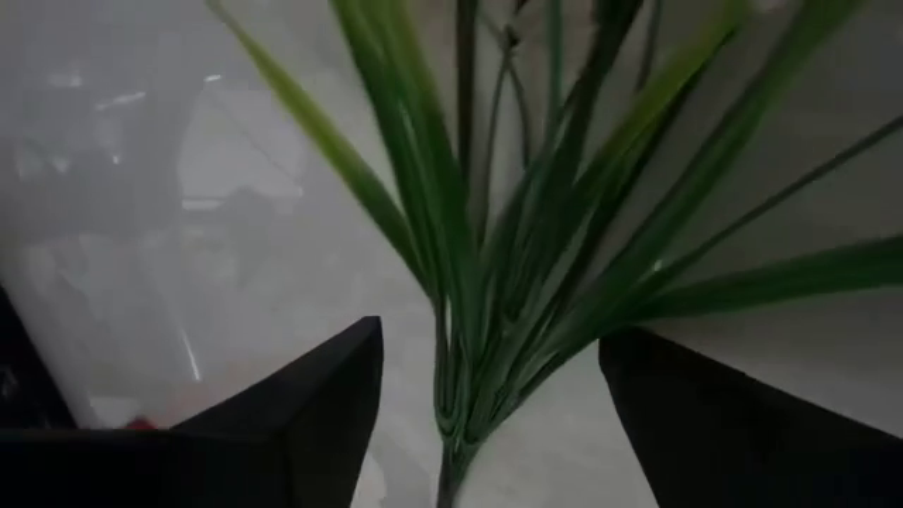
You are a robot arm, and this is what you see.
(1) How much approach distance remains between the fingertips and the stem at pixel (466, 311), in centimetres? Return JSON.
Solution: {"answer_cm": 1.6}
